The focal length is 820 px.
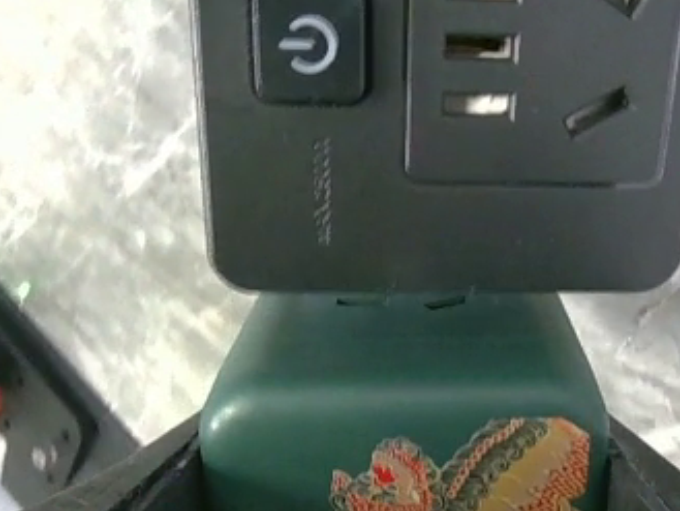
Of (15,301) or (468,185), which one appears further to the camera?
(15,301)

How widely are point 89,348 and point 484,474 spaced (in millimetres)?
348

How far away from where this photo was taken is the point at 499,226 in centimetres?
9.7

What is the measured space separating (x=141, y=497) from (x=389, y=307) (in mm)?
47

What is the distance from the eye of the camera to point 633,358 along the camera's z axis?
0.236 m

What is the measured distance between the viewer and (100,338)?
16.23 inches

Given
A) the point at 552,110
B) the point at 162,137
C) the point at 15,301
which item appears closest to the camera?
the point at 552,110

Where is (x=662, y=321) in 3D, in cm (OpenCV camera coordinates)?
(9.4, 1.9, 22.7)

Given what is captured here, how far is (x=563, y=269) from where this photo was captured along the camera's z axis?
0.321 feet

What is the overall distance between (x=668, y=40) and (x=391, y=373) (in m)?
0.053

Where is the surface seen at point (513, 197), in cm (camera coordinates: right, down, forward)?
(2.1, -0.7, 9.6)

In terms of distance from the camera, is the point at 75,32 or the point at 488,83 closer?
the point at 488,83

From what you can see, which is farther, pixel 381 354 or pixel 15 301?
pixel 15 301

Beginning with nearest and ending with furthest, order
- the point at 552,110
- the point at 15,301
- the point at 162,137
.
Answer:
the point at 552,110 → the point at 162,137 → the point at 15,301

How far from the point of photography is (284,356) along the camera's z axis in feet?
0.373

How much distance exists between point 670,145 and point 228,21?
0.174 feet

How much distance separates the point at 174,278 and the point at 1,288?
0.477 feet

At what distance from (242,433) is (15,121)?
0.337 m

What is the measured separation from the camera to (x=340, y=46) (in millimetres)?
94

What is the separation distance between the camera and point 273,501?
11.0 cm

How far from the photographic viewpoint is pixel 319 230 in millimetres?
101

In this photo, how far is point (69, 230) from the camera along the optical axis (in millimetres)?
403

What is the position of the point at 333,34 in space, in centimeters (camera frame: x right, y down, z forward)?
(0.0, -2.5, 9.4)
